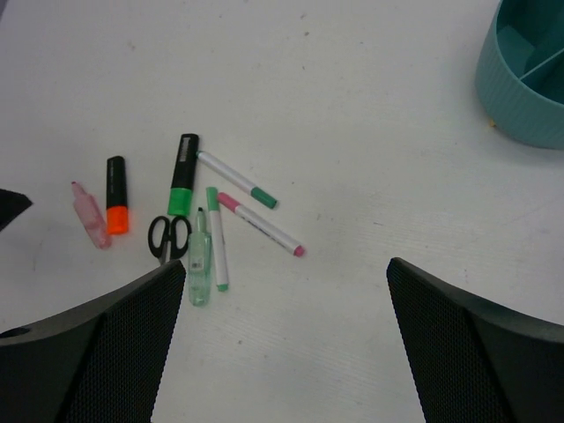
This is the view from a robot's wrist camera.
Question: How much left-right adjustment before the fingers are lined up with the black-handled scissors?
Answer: Left by 15.5 cm

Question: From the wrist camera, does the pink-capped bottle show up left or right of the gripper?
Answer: Left

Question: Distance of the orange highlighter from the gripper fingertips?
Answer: 37.1 cm

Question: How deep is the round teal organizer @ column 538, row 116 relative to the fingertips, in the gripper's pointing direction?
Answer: 15.6 cm

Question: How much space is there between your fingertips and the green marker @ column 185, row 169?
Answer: 30.6 cm

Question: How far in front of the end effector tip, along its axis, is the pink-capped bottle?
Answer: 21.9 cm

